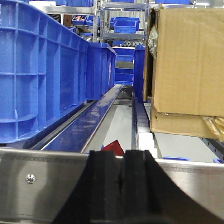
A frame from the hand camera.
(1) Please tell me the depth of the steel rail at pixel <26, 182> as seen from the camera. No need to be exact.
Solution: 19 cm
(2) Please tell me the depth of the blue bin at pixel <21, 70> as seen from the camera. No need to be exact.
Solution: 27 cm
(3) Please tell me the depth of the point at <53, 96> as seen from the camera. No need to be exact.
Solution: 38 cm
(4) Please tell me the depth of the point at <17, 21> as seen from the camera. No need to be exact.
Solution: 25 cm
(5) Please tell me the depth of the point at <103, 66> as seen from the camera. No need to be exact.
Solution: 70 cm
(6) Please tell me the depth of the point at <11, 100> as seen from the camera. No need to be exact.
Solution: 27 cm
